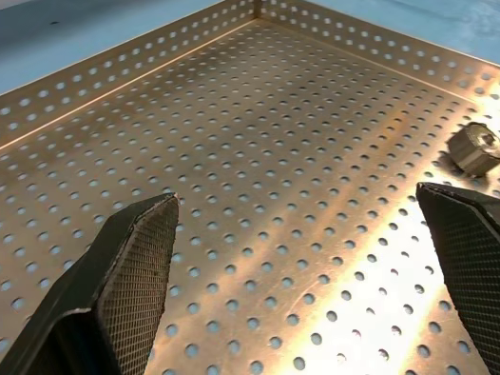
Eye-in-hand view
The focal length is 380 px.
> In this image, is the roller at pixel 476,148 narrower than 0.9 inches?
No
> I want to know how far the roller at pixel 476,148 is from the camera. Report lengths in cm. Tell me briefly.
The depth of the roller at pixel 476,148 is 27.1 centimetres.
